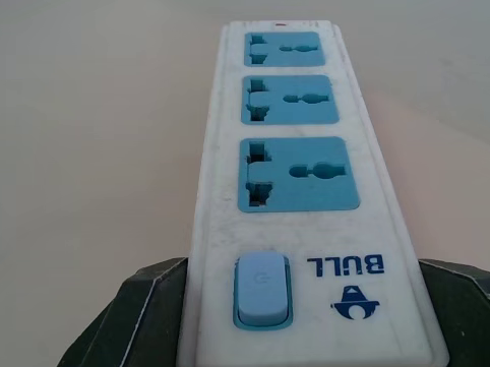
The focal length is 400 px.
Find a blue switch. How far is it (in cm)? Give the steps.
Pixel: (261, 289)
Endpoints: (262, 251), (262, 328)
Apparent size = 328 − 251 = 77 px
Real size ≈ 1.7 cm
Depth = focal length × real size ÷ apparent size = 400 × 1.7 ÷ 77 = 8.8 cm
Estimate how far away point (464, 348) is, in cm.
7.5
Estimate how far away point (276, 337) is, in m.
0.080
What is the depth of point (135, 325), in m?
0.066
